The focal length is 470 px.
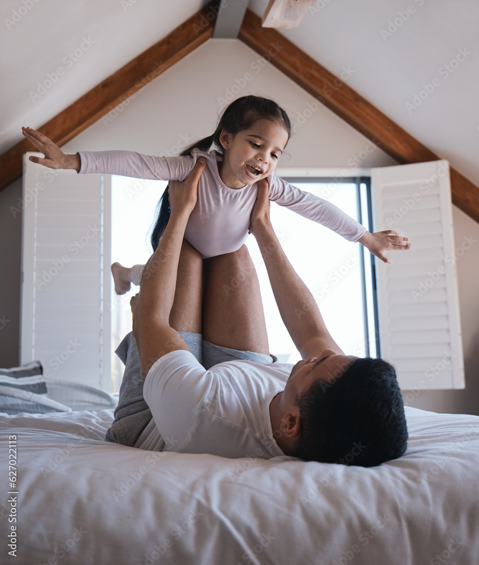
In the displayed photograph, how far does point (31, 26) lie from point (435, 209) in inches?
102

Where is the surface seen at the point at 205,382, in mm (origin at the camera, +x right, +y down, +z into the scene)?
(-62, 181, 857)

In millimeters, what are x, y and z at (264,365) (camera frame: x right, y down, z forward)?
(58, 194, 1110)

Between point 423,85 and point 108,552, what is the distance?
10.2 ft

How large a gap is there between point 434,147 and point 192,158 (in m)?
2.41

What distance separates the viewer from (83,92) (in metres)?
3.09

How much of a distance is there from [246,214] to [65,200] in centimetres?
193

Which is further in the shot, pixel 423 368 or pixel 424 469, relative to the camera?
pixel 423 368

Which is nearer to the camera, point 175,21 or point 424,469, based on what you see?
point 424,469

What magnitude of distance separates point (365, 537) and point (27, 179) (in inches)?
118

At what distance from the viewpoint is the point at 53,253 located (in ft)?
10.0

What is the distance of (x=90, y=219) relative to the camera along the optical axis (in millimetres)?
3123

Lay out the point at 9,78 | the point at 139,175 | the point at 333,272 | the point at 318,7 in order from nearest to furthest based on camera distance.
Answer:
the point at 139,175
the point at 9,78
the point at 318,7
the point at 333,272

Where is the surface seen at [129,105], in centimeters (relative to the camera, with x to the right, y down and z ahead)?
(-80, -128, 343)

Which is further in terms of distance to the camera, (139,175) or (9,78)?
(9,78)

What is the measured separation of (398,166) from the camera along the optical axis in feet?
10.8

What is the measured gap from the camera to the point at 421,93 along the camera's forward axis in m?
3.00

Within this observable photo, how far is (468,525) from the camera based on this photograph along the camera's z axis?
622 mm

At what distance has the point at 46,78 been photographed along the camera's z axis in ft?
8.49

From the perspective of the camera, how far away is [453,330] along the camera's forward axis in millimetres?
3129

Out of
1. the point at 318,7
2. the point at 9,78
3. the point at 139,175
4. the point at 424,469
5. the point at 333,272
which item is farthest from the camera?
the point at 333,272

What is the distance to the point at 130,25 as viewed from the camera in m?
2.74

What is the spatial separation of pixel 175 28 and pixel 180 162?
2.23 m
